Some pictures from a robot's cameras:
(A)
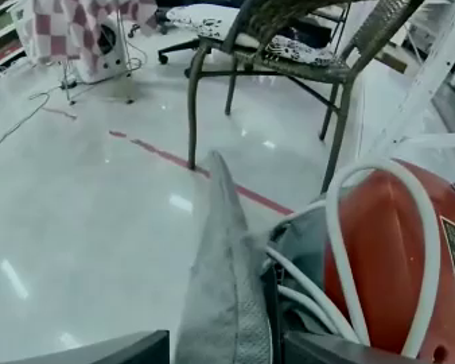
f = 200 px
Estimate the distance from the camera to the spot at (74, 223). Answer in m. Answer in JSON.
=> {"estimate_m": 0.524}
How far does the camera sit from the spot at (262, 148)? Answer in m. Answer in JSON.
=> {"estimate_m": 0.785}
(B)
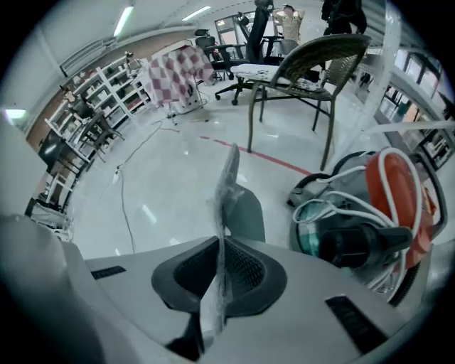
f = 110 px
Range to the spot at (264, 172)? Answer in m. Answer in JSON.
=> {"estimate_m": 0.570}
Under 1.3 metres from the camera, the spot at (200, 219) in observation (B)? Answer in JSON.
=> {"estimate": true}
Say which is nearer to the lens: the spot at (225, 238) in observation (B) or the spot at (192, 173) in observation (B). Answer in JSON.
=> {"estimate": "spot at (225, 238) in observation (B)"}
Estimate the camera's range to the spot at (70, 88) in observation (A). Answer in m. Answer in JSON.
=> {"estimate_m": 1.038}
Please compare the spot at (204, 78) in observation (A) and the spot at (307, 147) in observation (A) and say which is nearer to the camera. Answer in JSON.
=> {"estimate": "spot at (307, 147) in observation (A)"}
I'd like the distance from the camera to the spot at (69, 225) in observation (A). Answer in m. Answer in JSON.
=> {"estimate_m": 0.516}
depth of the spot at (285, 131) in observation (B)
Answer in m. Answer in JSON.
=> {"estimate_m": 0.705}
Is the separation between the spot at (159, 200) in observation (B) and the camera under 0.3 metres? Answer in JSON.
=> {"estimate": false}
